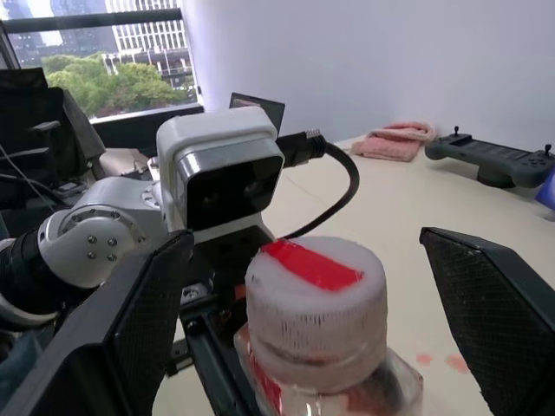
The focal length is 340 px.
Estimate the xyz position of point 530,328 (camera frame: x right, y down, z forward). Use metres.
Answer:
(0.047, 0.022, 0.062)

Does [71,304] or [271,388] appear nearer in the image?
[271,388]

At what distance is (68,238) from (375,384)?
0.196 m

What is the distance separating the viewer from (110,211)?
20.9cm

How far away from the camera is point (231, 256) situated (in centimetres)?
16.0

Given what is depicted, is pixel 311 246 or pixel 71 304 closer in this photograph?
pixel 311 246

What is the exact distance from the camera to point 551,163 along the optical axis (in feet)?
1.698

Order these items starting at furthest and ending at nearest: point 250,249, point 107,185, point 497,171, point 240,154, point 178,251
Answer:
point 497,171, point 107,185, point 250,249, point 240,154, point 178,251

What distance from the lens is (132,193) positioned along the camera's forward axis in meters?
0.219

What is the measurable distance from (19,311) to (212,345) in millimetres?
174

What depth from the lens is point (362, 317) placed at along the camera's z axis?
0.085 meters

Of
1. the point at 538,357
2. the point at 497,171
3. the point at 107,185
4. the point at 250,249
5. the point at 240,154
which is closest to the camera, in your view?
the point at 538,357

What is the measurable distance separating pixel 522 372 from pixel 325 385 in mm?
45

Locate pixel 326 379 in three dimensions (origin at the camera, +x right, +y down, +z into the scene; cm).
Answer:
(1.4, 4.5, 8.9)

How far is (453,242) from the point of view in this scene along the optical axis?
87mm

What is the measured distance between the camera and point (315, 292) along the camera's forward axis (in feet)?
0.283

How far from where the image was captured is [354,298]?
8.5 centimetres

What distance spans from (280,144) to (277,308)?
8.5 cm

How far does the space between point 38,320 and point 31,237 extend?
2.38 inches

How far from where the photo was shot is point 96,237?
0.687ft

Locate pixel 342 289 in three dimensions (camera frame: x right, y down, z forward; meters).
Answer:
(0.017, 0.020, 0.087)

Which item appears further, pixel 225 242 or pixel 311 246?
pixel 225 242

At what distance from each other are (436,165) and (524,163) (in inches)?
6.87
